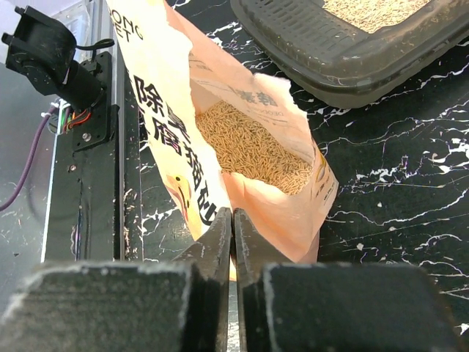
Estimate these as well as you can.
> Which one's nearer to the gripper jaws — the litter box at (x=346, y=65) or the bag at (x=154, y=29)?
the bag
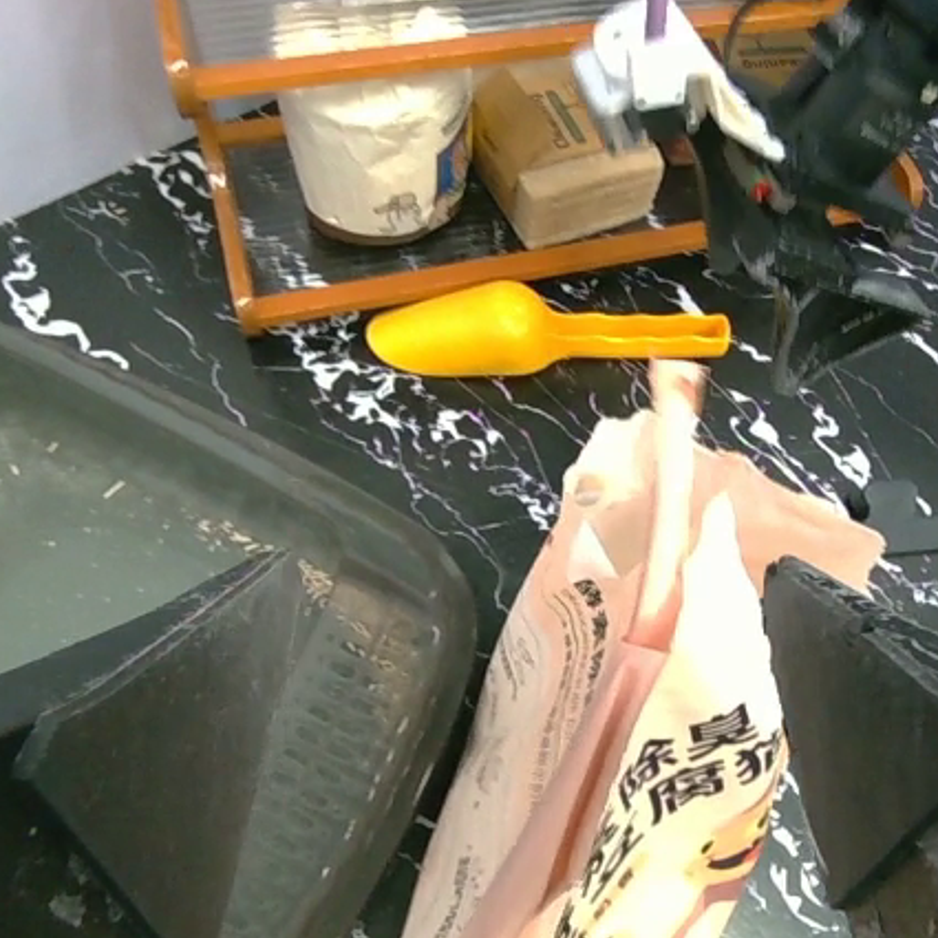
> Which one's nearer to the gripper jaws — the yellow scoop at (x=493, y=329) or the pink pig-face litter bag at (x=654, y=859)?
the pink pig-face litter bag
